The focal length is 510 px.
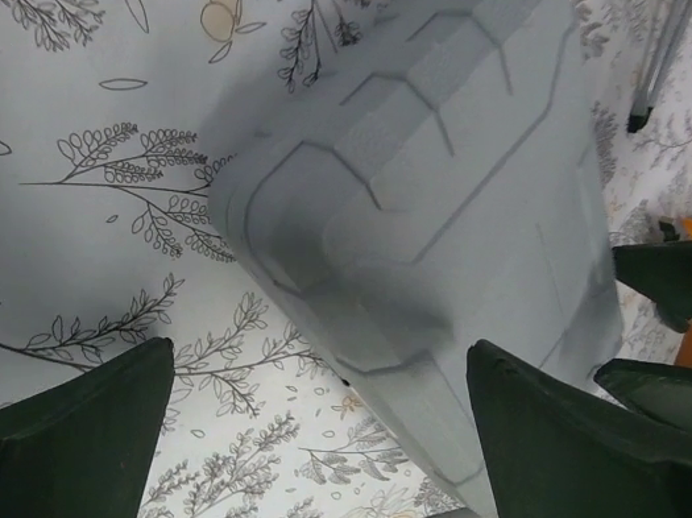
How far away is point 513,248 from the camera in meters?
0.161

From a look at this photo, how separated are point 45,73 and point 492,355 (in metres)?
0.124

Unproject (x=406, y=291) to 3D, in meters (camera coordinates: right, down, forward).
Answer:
(0.016, 0.009, 0.135)

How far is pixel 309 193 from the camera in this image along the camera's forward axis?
114 mm

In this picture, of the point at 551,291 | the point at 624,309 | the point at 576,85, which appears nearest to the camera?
the point at 576,85

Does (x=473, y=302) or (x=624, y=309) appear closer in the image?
(x=473, y=302)

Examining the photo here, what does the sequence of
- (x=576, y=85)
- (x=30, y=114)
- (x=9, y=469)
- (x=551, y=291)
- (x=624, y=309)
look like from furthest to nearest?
(x=624, y=309) → (x=551, y=291) → (x=576, y=85) → (x=30, y=114) → (x=9, y=469)

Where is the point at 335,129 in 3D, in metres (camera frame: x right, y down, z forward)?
(-0.003, -0.030, 0.121)

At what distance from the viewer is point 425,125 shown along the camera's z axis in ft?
0.400

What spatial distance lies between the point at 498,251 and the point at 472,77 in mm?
53

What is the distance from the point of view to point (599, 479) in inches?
3.06

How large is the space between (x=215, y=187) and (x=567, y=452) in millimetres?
102

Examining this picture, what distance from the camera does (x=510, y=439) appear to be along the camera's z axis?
0.114 meters

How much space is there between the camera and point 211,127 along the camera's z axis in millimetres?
140

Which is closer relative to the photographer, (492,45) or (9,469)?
(9,469)

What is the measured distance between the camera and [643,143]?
12.08 inches

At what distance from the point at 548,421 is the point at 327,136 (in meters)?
0.077

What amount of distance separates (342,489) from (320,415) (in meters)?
0.047

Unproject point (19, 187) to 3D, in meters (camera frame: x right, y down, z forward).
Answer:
(-0.075, -0.016, 0.115)

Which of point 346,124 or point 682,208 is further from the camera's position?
point 682,208

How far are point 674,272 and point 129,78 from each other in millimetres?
240

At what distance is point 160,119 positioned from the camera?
0.130 m

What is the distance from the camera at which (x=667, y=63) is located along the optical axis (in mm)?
282
